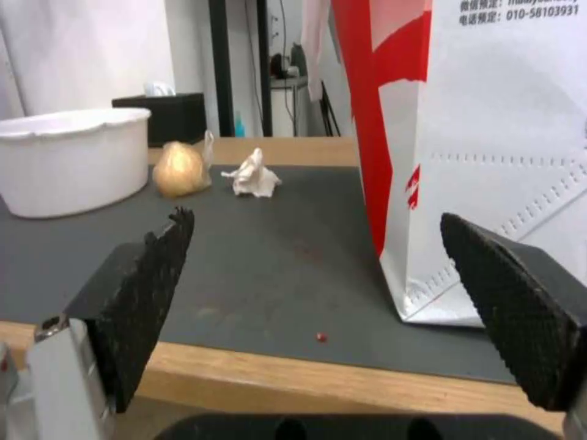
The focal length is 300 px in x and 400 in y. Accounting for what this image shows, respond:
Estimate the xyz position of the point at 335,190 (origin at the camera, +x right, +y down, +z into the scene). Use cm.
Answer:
(6.4, -3.1, 46.7)

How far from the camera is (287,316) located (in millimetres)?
246

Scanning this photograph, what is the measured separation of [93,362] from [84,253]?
13.06 inches

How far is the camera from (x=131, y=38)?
2.761 feet

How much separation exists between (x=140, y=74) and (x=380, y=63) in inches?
33.45

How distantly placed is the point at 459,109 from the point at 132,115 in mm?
548

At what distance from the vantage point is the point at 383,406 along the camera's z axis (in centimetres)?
18.3

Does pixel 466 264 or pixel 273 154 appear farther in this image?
pixel 273 154

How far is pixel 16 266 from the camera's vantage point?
325 millimetres

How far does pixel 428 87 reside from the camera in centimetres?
20.1

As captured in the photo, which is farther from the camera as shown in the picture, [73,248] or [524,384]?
[73,248]

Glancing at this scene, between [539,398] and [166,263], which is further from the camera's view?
[166,263]

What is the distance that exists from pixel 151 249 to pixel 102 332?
2.6 cm

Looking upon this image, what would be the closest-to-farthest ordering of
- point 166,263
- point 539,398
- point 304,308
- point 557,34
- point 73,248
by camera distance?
point 539,398, point 166,263, point 557,34, point 304,308, point 73,248

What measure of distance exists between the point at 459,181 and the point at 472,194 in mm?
11

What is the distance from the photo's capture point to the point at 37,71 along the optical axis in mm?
922

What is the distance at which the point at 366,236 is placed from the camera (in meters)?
0.347

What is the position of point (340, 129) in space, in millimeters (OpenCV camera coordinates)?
(450, -656, 2982)

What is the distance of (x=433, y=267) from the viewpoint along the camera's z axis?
8.91 inches

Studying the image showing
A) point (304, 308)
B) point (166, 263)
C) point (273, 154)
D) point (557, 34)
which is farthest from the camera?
point (273, 154)

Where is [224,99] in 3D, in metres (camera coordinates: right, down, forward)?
(-0.233, -0.290, 0.985)

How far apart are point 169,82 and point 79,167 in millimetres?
522

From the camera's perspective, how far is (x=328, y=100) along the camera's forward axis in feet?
9.505
